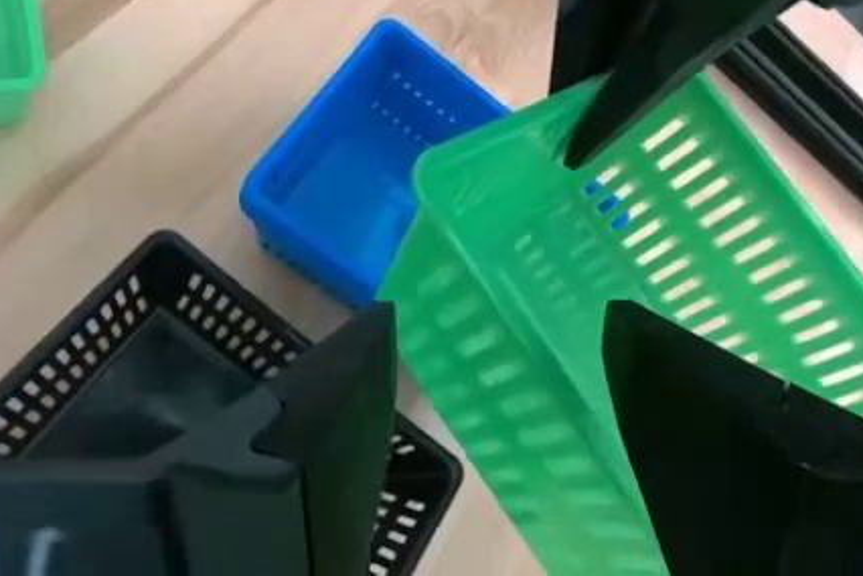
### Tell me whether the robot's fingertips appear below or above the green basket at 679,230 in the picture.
below

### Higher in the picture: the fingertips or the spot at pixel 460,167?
the spot at pixel 460,167

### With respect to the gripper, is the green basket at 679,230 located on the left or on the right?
right

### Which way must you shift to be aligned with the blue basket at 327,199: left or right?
left

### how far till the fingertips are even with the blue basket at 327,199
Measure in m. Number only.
0.210

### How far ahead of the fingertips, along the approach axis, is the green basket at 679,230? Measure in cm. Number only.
9.2

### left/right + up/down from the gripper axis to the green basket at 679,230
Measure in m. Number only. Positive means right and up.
(0.067, -0.020)

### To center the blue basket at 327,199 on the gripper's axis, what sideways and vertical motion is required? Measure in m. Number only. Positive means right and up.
(-0.061, -0.051)

